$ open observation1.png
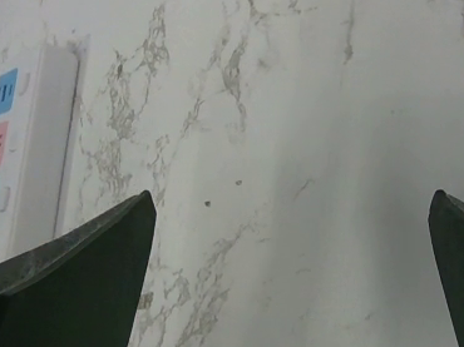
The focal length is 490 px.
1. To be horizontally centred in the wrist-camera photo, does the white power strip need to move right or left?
right
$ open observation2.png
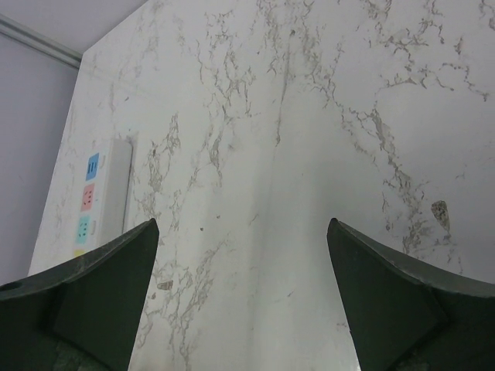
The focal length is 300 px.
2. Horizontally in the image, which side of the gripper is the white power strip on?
left
